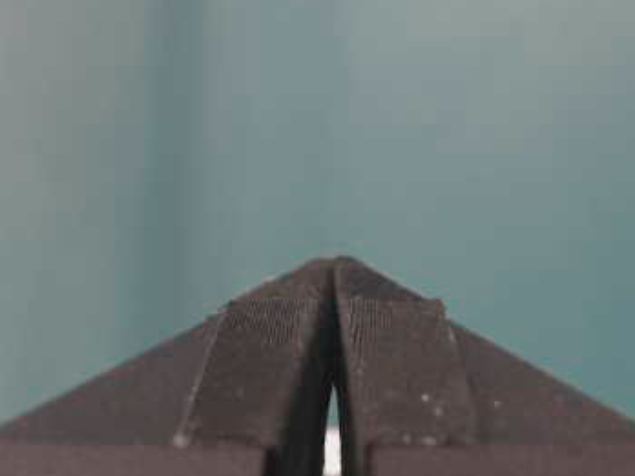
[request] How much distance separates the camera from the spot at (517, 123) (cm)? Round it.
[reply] Estimated at 38cm.
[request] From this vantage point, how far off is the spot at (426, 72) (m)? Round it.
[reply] 0.39m or so.
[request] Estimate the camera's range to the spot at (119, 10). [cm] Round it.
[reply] Approximately 40cm.
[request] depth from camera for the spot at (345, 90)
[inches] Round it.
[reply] Looks like 15in.
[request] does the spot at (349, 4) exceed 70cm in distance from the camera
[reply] no
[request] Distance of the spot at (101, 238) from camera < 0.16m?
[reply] no
